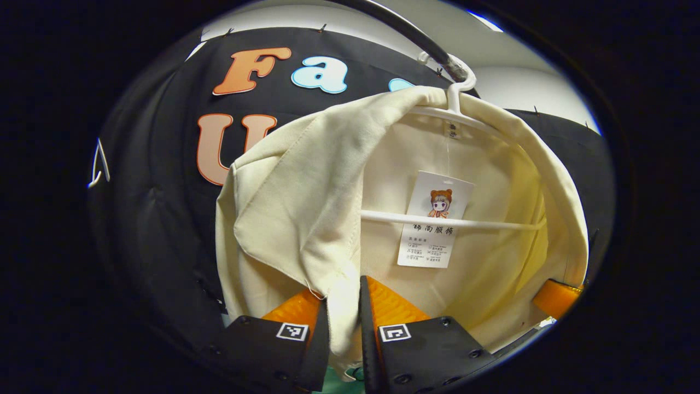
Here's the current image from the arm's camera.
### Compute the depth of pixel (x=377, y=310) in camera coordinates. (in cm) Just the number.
7.9

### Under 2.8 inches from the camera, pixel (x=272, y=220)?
no

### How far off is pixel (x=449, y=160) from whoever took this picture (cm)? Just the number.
13.8

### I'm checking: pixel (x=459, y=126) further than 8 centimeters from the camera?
yes

